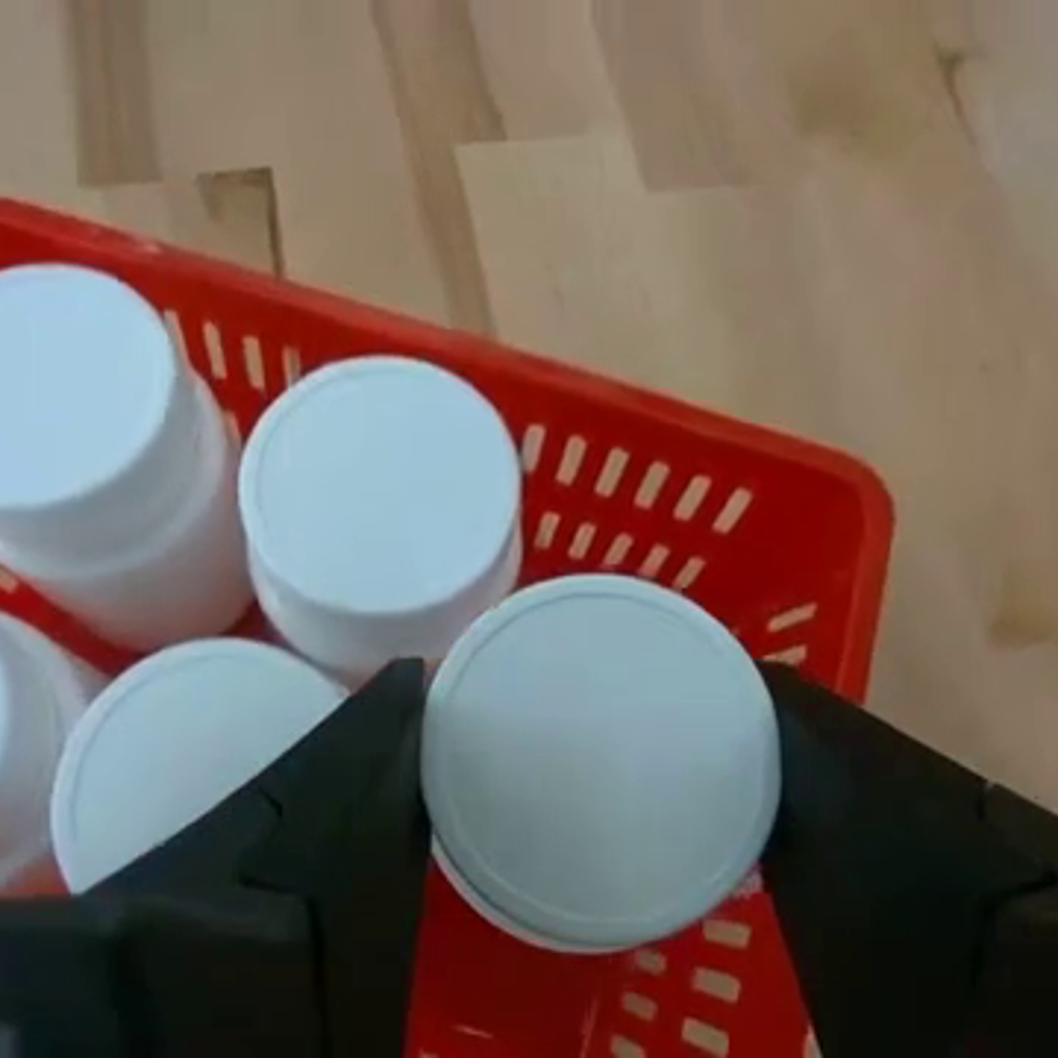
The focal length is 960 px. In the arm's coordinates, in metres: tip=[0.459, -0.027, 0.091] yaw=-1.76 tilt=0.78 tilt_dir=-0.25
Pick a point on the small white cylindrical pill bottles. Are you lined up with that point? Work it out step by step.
Small white cylindrical pill bottles: pixel (383, 504)
Spot straight below the gripper: (590, 703)
Error right in the image ≈ -0.025 m
Error up in the image ≈ 0.026 m
Image right, in the arm's axes = (cos(yaw), sin(yaw)) = (cos(-1.76), sin(-1.76)) = (-0.188, -0.982)
Image up, in the arm's axes = (-sin(yaw), cos(yaw)) = (0.982, -0.188)
Move = error right · image right + error up · image up = -0.025 · (-0.188, -0.982) + 0.026 · (0.982, -0.188) = (0.030, 0.020) m
Goal = tip + move = (0.459, -0.027) + (0.030, 0.020) = (0.489, -0.007) m
Length of the move = √(0.030² + 0.020²) = 0.036 m
Lined up (within 0.02 m)? 0.036 ≥ 0.02, so no
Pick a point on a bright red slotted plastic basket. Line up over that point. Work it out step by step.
Bright red slotted plastic basket: pixel (733, 551)
Spot straight below the gripper: (590, 703)
Error right in the image ≈ 0.031 m
Error up in the image ≈ 0.035 m
Image right, in the arm's axes = (cos(yaw), sin(yaw)) = (cos(-1.76), sin(-1.76)) = (-0.188, -0.982)
Image up, in the arm's axes = (-sin(yaw), cos(yaw)) = (0.982, -0.188)
Move = error right · image right + error up · image up = 0.031 · (-0.188, -0.982) + 0.035 · (0.982, -0.188) = (0.029, -0.037) m
Goal = tip + move = (0.459, -0.027) + (0.029, -0.037) = (0.488, -0.064) m
Length of the move = √(0.029² + (-0.037)²) = 0.047 m
Lined up to begin with (within 0.02 m)? 0.047 ≥ 0.02, so no
